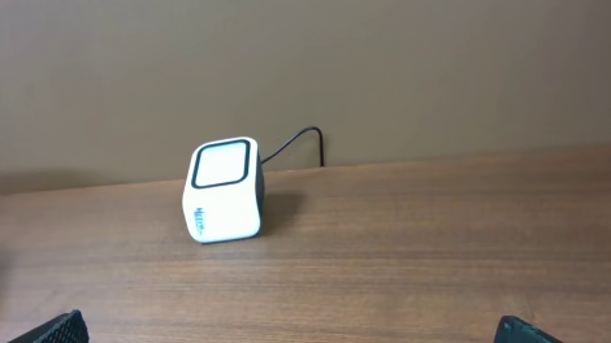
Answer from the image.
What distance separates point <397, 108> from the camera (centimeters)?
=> Approximately 58.9 centimeters.
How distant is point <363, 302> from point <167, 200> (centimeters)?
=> I'd say 37.9 centimeters.
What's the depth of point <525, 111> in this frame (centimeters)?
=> I'd estimate 56.0 centimeters.
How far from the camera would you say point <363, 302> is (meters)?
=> Around 0.369 meters.
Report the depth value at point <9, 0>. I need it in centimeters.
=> I'd estimate 62.3 centimeters.
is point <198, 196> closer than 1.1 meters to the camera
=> yes
